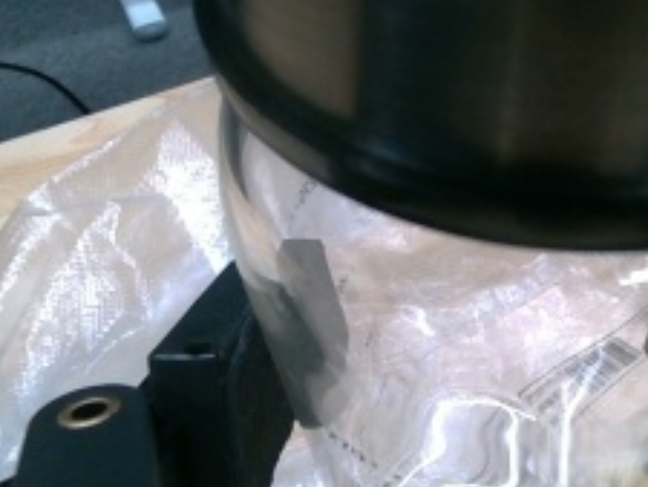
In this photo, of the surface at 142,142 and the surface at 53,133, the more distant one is the surface at 53,133.
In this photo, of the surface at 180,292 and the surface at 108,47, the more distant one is the surface at 108,47.
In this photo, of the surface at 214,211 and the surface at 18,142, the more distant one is the surface at 18,142.
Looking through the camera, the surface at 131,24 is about 138.2 centimetres away.
